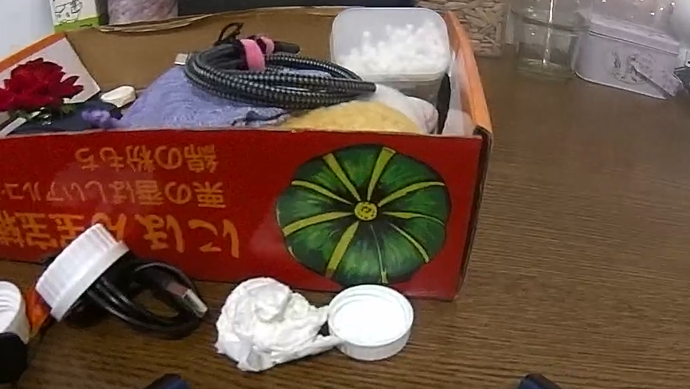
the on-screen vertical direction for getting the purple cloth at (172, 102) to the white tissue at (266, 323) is down
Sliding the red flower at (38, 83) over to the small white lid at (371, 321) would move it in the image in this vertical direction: down.
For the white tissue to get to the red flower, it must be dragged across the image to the left.
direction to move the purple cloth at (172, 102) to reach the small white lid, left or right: right
